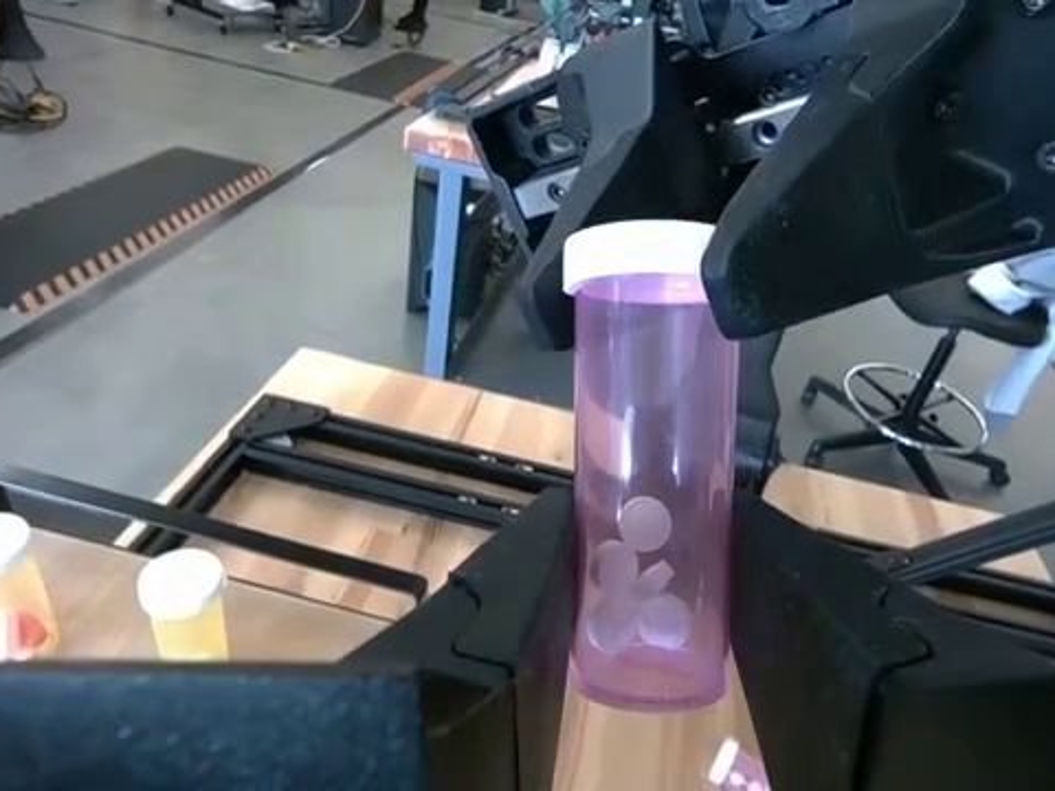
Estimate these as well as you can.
the pink bottle at <653, 517> max extent - 2.6 inches
the pink bottle at <653, 517> observed depth - 3.8 inches
estimated width of the pink bottle at <653, 517> - 0.9 inches
